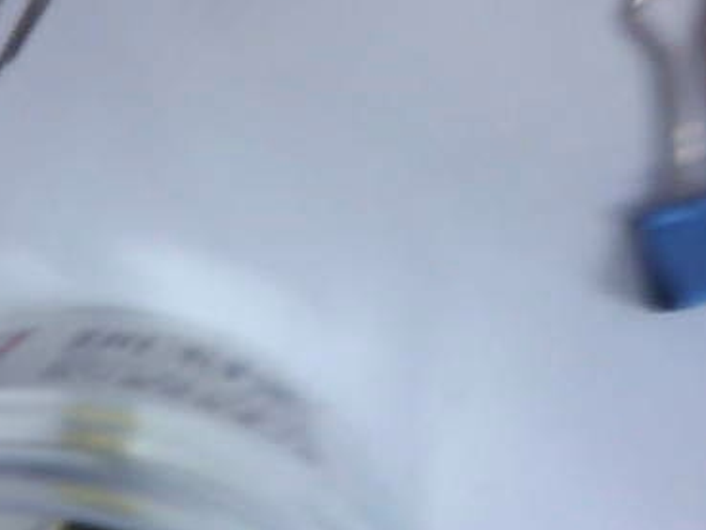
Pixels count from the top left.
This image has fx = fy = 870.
[request] How much distance separates the camera from the spot at pixel 322,178? Tell me briefly.
[reply] About 5.2 in from the camera.
[request] Q: distance between the spot at pixel 672,299 and the spot at pixel 519,87? Tell me briefly.
[reply] ~1.5 in
[request] How far would I have to move to get from the spot at pixel 433,224 to the spot at pixel 289,194 in a straight line? Tell me briefly.
[reply] Just about 0.9 in.
[request] What's the distance to the spot at pixel 672,299 from the camera position? Tell me briefly.
[reply] Around 5.2 in.
[request] How far away from the viewer does the spot at pixel 433,224 sit? Tell me briefly.
[reply] Estimated at 5.3 in.
